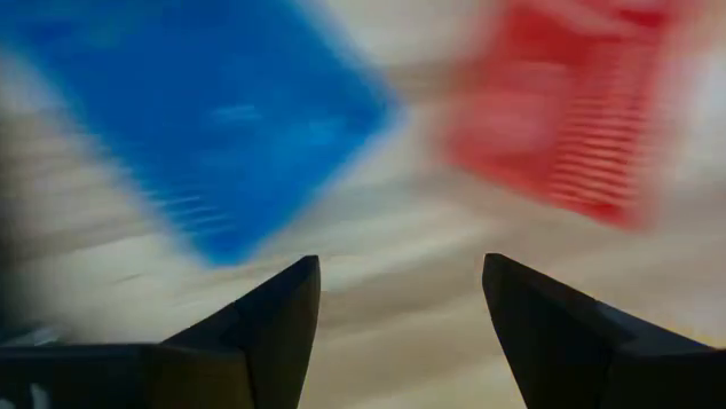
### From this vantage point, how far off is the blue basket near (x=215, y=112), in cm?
22.4 cm

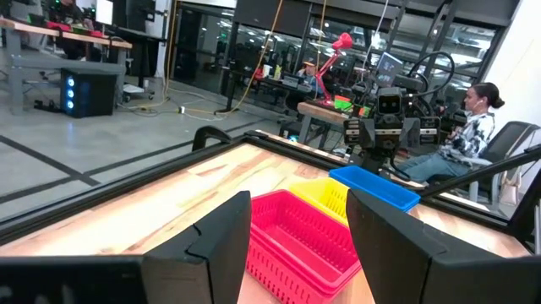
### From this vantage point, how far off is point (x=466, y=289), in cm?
4.8 cm

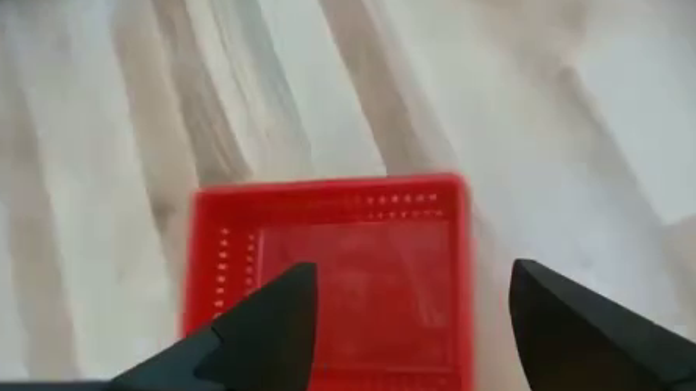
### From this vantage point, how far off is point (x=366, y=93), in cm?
34.0 cm

